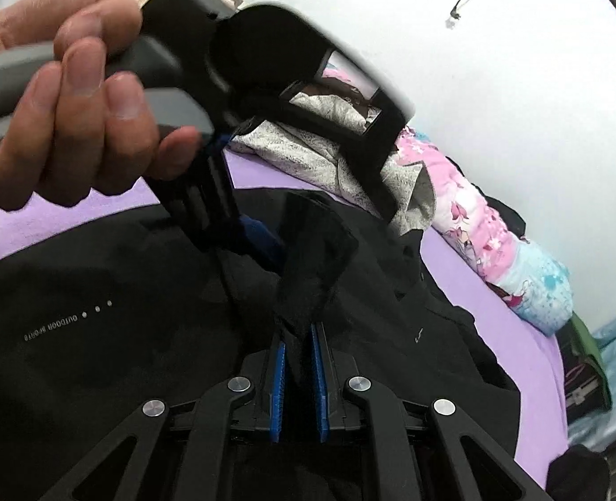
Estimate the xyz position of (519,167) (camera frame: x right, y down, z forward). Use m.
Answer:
(0.951, -0.388, 0.920)

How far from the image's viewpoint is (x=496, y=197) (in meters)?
1.027

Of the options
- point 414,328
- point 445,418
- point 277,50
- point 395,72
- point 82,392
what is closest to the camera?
point 445,418

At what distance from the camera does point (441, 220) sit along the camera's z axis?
0.785m

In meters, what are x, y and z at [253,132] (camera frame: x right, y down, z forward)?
(-0.104, -0.236, 0.501)

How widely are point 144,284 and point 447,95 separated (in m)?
1.367

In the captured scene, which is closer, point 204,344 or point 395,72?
point 204,344

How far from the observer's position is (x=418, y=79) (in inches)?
42.03

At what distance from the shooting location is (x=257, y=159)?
20.75 inches

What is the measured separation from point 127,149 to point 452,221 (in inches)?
34.41

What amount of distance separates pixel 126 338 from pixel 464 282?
0.736 m

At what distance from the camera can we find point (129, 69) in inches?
2.74

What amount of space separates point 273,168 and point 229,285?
333 millimetres

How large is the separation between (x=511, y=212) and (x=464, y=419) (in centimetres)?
124.0

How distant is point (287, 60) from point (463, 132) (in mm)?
1285

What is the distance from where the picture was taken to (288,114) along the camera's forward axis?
0.103m

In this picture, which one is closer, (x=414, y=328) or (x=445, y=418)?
(x=445, y=418)

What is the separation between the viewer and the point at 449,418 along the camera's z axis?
60 mm

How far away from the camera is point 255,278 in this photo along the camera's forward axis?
0.286 metres

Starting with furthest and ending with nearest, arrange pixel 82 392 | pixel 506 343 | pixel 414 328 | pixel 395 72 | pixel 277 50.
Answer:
1. pixel 395 72
2. pixel 506 343
3. pixel 414 328
4. pixel 82 392
5. pixel 277 50

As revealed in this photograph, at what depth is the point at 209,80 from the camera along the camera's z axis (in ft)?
0.265

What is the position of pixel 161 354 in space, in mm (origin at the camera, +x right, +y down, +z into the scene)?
(-120, 83, 190)
